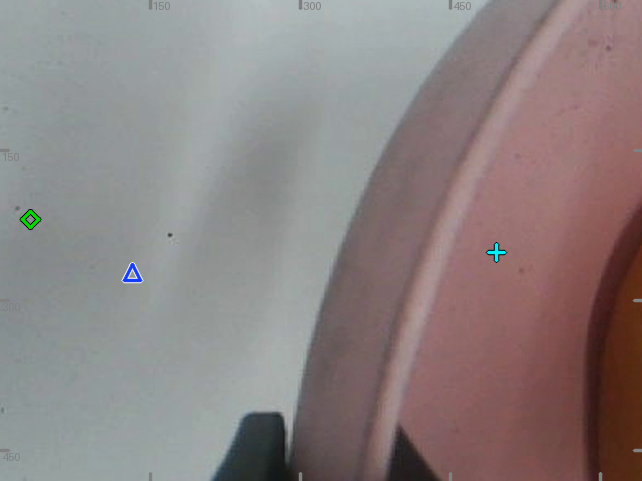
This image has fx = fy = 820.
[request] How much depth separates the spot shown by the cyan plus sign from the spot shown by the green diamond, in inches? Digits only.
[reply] 3.3
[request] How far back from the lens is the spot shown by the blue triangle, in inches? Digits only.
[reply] 9.5
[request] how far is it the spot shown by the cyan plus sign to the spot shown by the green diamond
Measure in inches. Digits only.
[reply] 5.4
